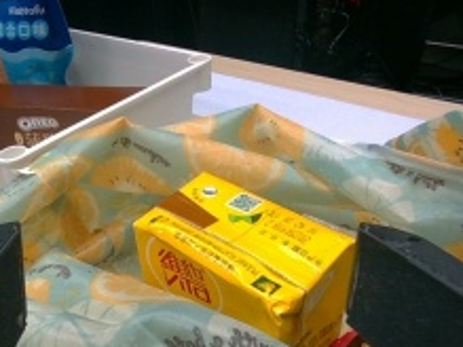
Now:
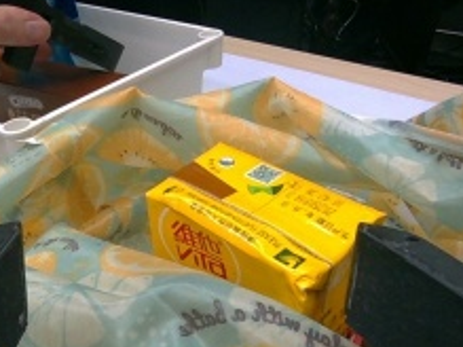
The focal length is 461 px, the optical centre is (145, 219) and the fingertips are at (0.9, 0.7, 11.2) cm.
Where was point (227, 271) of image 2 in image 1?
[210, 297]
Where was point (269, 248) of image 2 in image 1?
[247, 276]
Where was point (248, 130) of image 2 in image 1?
[233, 155]
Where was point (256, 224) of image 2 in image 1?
[235, 252]
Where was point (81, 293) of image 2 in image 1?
[71, 321]
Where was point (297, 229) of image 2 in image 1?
[273, 257]
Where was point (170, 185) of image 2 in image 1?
[156, 214]
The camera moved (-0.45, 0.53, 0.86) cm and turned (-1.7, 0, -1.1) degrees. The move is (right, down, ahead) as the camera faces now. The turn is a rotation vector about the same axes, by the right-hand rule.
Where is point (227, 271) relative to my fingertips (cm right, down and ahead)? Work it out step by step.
In image 1: (210, 297)
Lens distortion: small
Corrected for the turn = (210, 297) rotated by (1.7, 0, 1.1) degrees = (208, 284)
Disparity in x = 208 - 227 = -19 px
Pixels from centre = 208 - 145 = 63 px
Depth = (focal length * move right - pixels from centre * move ahead) / disparity = (461 * (-0.45) - 63 * 0.86) / (-19) = (-207.45 - 54.18) / (-19) = -261.63 / (-19) = 13.8 cm
Right of the camera = (x - centre x) * depth / focal length = (227 - 145) * 13.8 / 461 = 2.5 cm
Down from the camera = (y - centre y) * depth / focal length = (271 - 219) * 13.8 / 461 = 1.6 cm
Offset = (right, down, depth) - fingertips = (2.5, 1.6, 13.8) - (0.9, 0.7, 11.2) = (1.6, 0.9, 2.6) cm
Between the fingers? no
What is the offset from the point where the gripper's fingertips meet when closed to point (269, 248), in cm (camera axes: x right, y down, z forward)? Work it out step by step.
In image 1: (247, 276)
Lens distortion: small
Corrected for the turn = (247, 276) rotated by (1.7, 0, 1.1) degrees = (246, 264)
Disparity in x = 246 - 269 = -23 px
Pixels from centre = 246 - 145 = 101 px
Depth = (focal length * move right - pixels from centre * move ahead) / disparity = (461 * (-0.45) - 101 * 0.86) / (-23) = (-207.45 - 86.86) / (-23) = -294.31 / (-23) = 12.8 cm
Right of the camera = (x - centre x) * depth / focal length = (269 - 145) * 12.8 / 461 = 3.4 cm
Down from the camera = (y - centre y) * depth / focal length = (248 - 219) * 12.8 / 461 = 0.8 cm
Offset = (right, down, depth) - fingertips = (3.4, 0.8, 12.8) - (0.9, 0.7, 11.2) = (2.5, 0.1, 1.6) cm
Between the fingers? maybe
